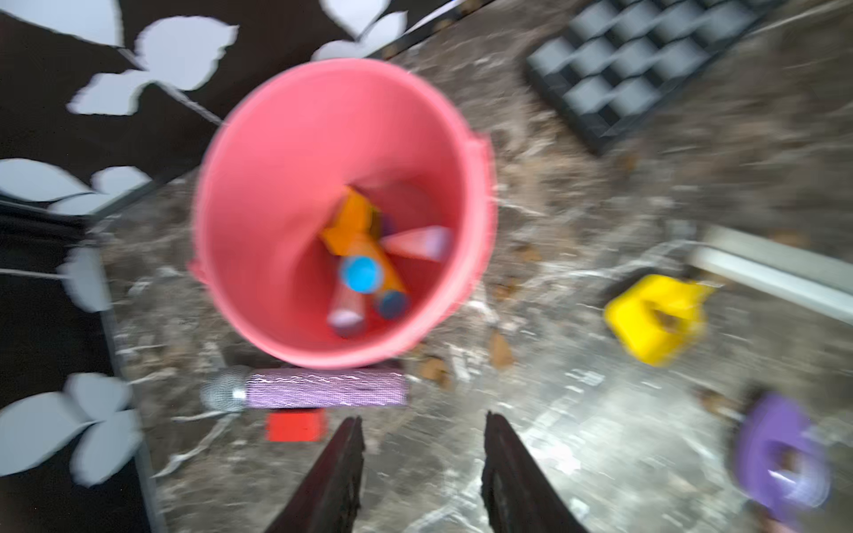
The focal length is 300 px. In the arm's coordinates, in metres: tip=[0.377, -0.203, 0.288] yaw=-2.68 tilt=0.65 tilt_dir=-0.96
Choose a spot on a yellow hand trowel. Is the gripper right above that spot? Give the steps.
Yellow hand trowel: at (655, 317)
Going straight down, the gripper lands at: (444, 344)
Gap right in the picture ≈ 0.231 m
Gap up in the picture ≈ 0.028 m
Picture right, in the arm's axes = (cos(yaw), sin(yaw)) = (cos(-2.68), sin(-2.68)) = (-0.895, -0.445)
Picture up, in the arm's axes = (-sin(yaw), cos(yaw)) = (0.445, -0.895)
Move = gap right × picture right + gap up × picture up = 0.231 × (-0.895, -0.445) + 0.028 × (0.445, -0.895) = (-0.194, -0.128) m
Goal = tip + move = (0.377, -0.203) + (-0.194, -0.128) = (0.183, -0.331) m
Length of the move = √((-0.194)² + (-0.128)²) = 0.232 m
Lined up (within 0.02 m)? 0.232 ≥ 0.02, so no
